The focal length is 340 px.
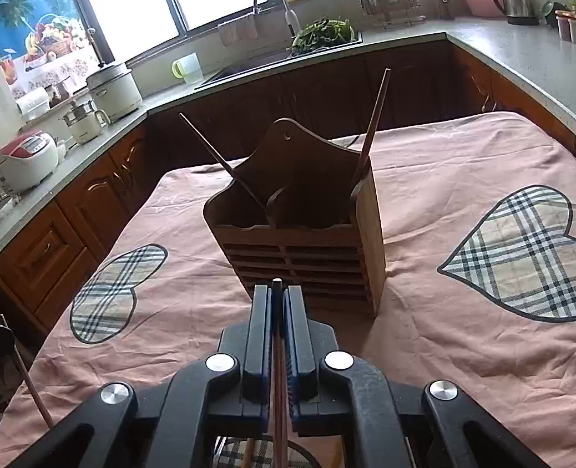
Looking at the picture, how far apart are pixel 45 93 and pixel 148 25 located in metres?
0.901

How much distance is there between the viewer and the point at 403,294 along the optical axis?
335mm

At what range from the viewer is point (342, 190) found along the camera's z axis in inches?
12.09

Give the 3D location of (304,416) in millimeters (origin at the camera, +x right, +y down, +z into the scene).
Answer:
(4, 40, 67)

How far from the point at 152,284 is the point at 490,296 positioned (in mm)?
429

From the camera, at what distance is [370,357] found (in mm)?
290

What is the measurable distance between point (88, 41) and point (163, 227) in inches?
88.52

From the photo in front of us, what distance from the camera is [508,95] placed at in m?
0.663

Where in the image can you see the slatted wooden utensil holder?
(298,247)

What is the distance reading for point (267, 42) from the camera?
168.8 cm

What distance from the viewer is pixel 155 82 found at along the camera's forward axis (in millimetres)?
1996

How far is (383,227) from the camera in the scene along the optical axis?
41.8 cm

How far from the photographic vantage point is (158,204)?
26.54 inches

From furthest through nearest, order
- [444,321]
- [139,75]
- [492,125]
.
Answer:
[139,75]
[492,125]
[444,321]

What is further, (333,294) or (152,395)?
(333,294)

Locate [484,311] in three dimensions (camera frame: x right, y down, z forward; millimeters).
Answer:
(186, 77, 279)

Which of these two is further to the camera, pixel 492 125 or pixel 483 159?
pixel 492 125

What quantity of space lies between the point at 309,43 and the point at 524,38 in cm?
95.6

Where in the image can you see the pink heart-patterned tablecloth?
(515, 359)
